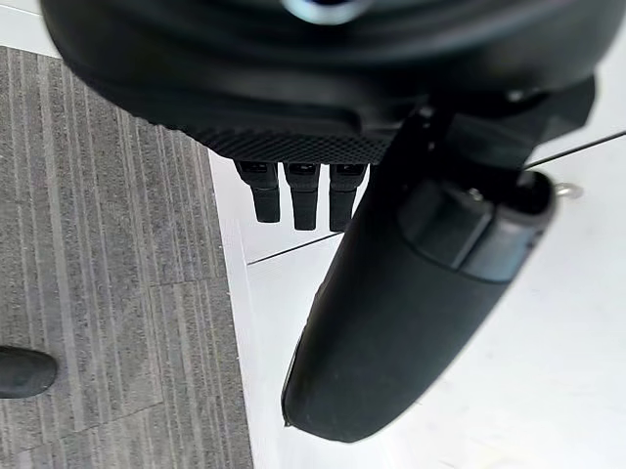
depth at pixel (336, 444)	41.7cm.
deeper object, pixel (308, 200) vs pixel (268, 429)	Pixel (268, 429).
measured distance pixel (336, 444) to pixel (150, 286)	43.2cm.
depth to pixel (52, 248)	48.0cm.
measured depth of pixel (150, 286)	55.9cm.
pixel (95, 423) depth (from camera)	47.1cm.
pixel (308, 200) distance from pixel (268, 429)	56.2cm.
